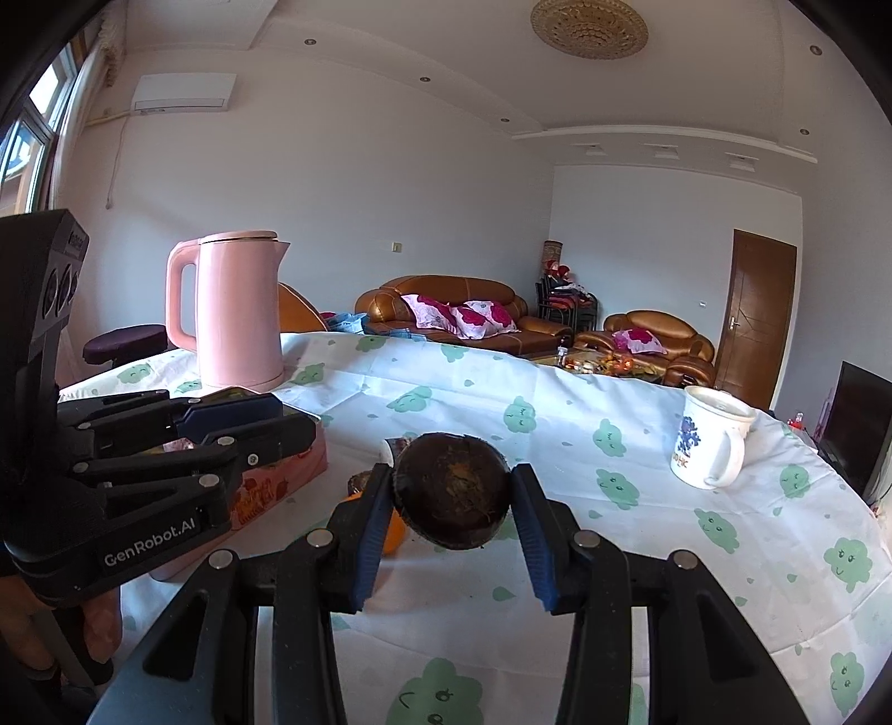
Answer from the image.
Operator: With columns numbered from the right edge, is the column shift that would bring the white mug to the centre negative or positive?
Robot: positive
Operator: To move the white mug farther from the middle of the picture, which way would it have to go, left or right?
Robot: right
Operator: With focus locked on the white mug, does the dark brown round fruit at (450,482) sit behind the focus or in front of the focus?
Robot: in front of the focus
Operator: If the camera fired its flash, would the white mug catch less of that light than the dark brown round fruit at (450,482)?
Robot: yes
